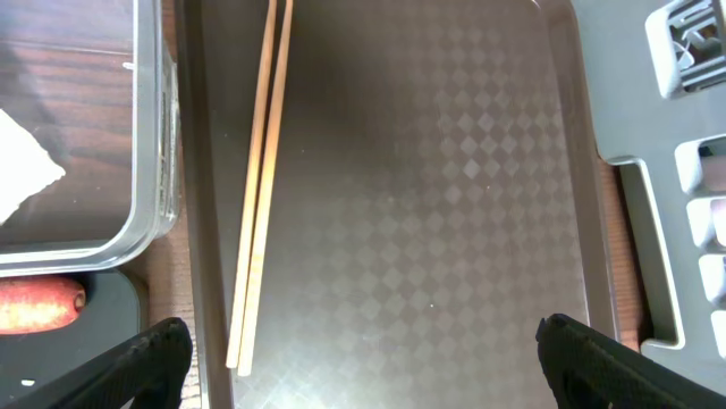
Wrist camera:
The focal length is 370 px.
- How distant is the white tissue at x=31, y=170 from the gripper fingertips (centimeters)?
- 20.6cm
